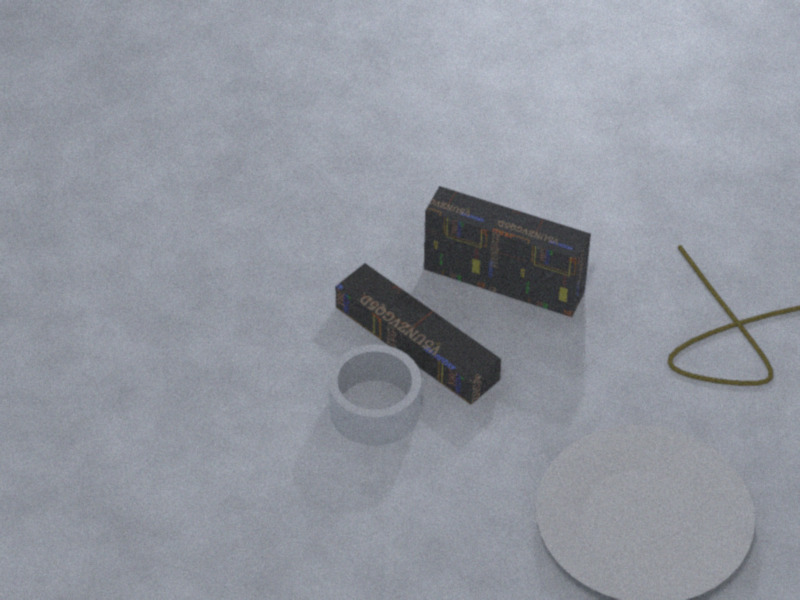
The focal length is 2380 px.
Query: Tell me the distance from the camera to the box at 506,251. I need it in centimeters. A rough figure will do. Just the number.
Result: 250
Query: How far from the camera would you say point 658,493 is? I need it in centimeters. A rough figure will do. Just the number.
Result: 239
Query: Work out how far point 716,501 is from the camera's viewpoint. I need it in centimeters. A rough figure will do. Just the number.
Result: 237
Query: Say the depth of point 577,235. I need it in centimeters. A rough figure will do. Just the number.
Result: 249
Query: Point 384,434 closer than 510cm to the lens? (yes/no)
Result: Yes
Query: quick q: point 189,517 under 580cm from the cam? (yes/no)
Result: Yes
